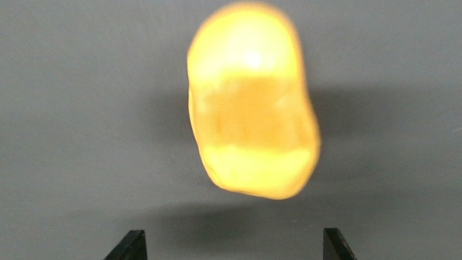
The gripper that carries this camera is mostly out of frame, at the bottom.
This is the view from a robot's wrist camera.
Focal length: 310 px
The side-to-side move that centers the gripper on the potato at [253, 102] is 0.009m right.
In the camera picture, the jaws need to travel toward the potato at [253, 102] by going up.
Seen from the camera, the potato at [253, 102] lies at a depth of 0.133m.
